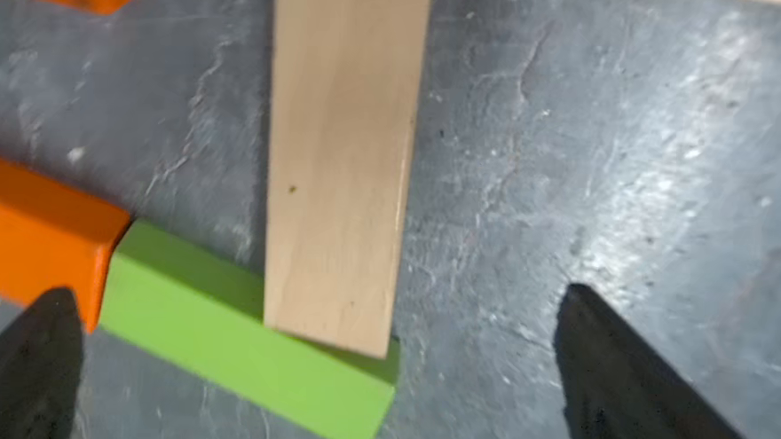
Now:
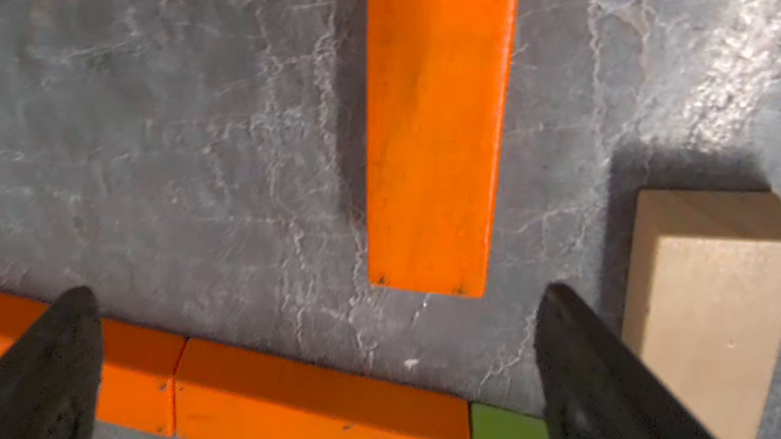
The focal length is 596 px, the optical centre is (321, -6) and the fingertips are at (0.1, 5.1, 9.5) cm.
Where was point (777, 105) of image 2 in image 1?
out of view
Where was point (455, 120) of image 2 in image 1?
out of view
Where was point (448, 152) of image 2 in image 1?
out of view
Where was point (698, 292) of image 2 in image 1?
[322, 8]
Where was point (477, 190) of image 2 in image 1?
out of view
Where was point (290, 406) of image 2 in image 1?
out of view
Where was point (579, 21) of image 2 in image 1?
out of view
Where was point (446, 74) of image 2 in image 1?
out of view
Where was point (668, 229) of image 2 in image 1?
out of view
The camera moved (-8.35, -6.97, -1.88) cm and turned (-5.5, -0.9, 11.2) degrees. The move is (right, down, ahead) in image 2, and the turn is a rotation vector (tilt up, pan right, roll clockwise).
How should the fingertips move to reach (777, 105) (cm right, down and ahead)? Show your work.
In image 1: out of view, so can't triangulate
Depth by eye ≈ 13.0 cm
Right of the camera = (x - centre x) × depth / focal length = (777 - 321) × 13.0 / 596 = 9.9 cm
Down from the camera = (y - centre y) × depth / focal length = (105 - (-6)) × 13.0 / 596 = 2.4 cm
Offset = (right, down, depth) - fingertips = (9.9, 2.4, 13.0) - (0.1, 5.1, 9.5) = (9.8, -2.7, 3.5) cm
Between the fingers? no
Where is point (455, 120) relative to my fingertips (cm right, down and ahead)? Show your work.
In image 1: out of view, so can't triangulate
Depth by eye ≈ 12.9 cm
Right of the camera = (x - centre x) × depth / focal length = (455 - 321) × 12.9 / 596 = 2.9 cm
Down from the camera = (y - centre y) × depth / focal length = (120 - (-6)) × 12.9 / 596 = 2.7 cm
Offset = (right, down, depth) - fingertips = (2.9, 2.7, 12.9) - (0.1, 5.1, 9.5) = (2.8, -2.4, 3.4) cm
Between the fingers? no
